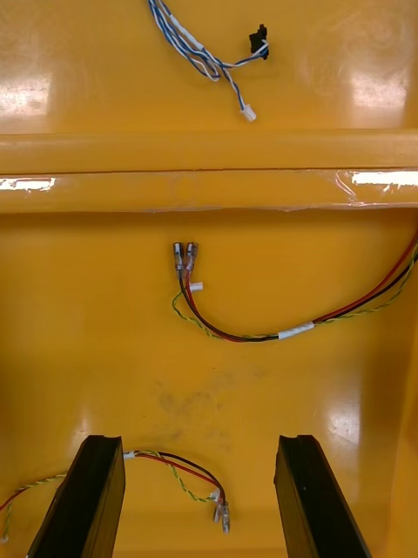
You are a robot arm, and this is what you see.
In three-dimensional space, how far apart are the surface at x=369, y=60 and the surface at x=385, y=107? 2.7 cm
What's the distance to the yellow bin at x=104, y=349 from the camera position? 22.7 cm
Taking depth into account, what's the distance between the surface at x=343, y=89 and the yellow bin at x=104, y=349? 21.3 cm
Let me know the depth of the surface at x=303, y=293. 22.0 cm
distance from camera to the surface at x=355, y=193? 14.3 cm
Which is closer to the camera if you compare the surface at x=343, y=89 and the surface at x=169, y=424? the surface at x=343, y=89
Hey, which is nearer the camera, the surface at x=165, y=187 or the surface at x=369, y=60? the surface at x=165, y=187
